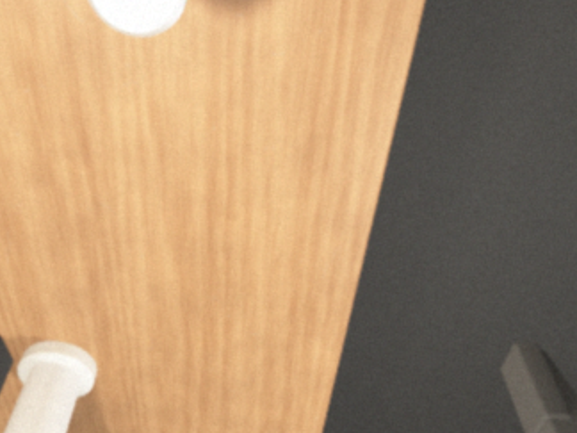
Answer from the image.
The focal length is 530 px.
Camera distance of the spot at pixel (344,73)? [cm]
44.1 centimeters
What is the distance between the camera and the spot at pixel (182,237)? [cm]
53.3 centimeters
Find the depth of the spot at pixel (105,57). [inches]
16.6 inches
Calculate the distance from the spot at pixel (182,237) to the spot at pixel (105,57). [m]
0.190 meters
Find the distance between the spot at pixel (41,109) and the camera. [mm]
444 millimeters
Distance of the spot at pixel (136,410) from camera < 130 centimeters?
Yes
